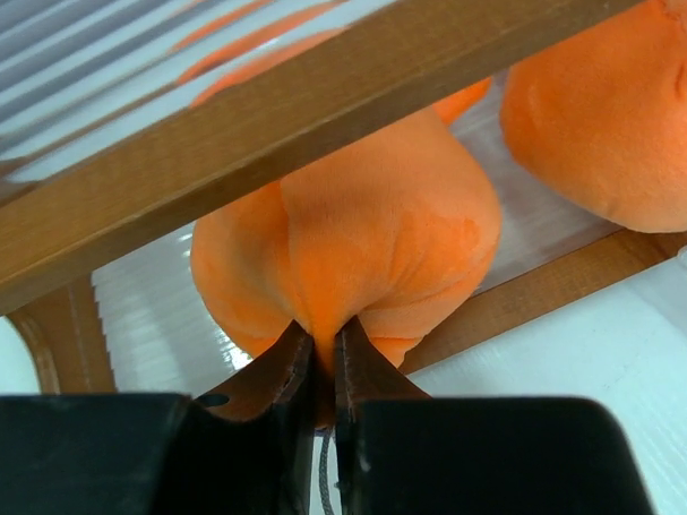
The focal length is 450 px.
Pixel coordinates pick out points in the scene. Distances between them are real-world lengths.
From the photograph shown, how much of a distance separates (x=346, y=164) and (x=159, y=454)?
100 millimetres

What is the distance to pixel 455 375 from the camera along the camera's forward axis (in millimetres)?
210

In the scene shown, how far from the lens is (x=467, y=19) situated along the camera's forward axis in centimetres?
8.0

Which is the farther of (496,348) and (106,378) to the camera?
(106,378)

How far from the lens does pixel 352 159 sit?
0.13 meters

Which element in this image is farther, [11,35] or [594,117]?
[11,35]

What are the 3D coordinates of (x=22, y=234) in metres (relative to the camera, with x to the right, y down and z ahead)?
(-0.064, -0.004, 0.088)

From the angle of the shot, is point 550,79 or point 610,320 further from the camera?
point 610,320

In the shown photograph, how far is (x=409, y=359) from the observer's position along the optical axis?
203 millimetres

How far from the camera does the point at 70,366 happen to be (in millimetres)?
224

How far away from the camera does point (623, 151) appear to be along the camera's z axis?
13.2 cm

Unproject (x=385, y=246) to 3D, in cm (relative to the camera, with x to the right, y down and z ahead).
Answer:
(1.1, -0.3, 12.0)

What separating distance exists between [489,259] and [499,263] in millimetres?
72

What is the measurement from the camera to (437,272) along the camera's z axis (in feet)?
0.42

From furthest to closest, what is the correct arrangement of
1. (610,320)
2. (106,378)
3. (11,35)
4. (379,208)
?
(11,35), (106,378), (610,320), (379,208)

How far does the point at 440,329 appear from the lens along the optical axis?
20.1cm

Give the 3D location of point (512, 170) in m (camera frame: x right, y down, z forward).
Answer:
(0.085, -0.044, 0.224)

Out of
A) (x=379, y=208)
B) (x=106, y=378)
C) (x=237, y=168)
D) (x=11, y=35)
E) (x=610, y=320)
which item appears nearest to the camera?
(x=237, y=168)

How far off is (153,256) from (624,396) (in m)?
0.25

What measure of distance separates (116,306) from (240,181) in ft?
0.67

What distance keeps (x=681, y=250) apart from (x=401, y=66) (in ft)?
0.59

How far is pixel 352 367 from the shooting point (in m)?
0.09

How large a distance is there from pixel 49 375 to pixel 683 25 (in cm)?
27.6
